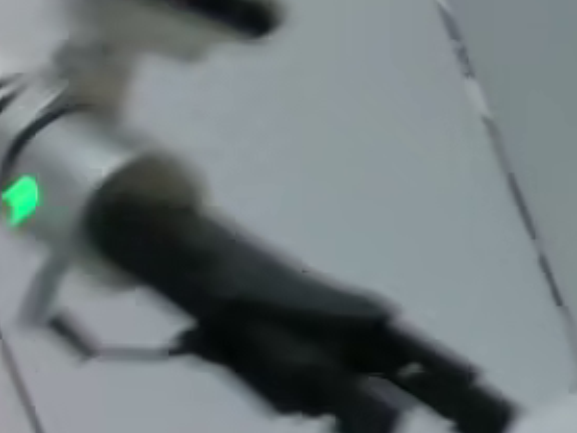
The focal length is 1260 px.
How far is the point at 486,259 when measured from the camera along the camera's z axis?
0.988m

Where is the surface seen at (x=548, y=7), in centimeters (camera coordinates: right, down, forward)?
(17.8, -14.4, 84.9)

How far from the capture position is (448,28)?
97.6 cm

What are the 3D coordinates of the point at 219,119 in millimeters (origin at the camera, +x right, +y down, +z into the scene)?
(-50, -71, 932)

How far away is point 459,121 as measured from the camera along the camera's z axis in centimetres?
98.4

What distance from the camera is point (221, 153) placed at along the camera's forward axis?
93.2cm

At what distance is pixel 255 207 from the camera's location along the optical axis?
3.079 feet

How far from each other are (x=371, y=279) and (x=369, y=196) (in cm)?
6.3

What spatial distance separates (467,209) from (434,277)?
2.39 inches

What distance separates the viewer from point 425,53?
97.7 cm

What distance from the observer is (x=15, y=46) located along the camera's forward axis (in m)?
0.893

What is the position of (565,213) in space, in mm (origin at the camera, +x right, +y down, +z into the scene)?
(208, -2, 935)

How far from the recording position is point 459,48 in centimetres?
97.6

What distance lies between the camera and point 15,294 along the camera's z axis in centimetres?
89.6

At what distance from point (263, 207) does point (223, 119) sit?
0.071 meters
